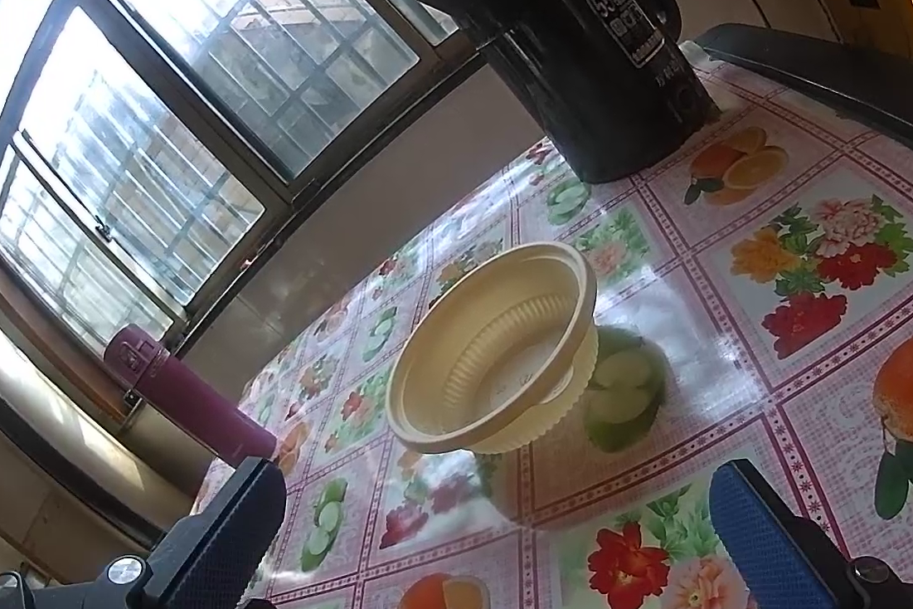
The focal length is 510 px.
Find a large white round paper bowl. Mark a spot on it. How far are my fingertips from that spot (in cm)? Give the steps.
Where the fingertips would meet: at (499, 454), depth ≈ 12.9 cm
Large white round paper bowl: at (497, 362), depth ≈ 33.8 cm
Ahead = object depth - fingertip depth = 33.8 - 12.9 = 20.9 cm
Right of the fingertips ≈ 0.1 cm
Down from the fingertips ≈ -0.4 cm
Total distance = √(ahead² + right² + down²) = √(20.9² + 0.1² + (-0.4)²) = 20.9 cm
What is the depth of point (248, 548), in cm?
8.5
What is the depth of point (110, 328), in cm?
174.4
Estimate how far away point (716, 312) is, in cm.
24.0
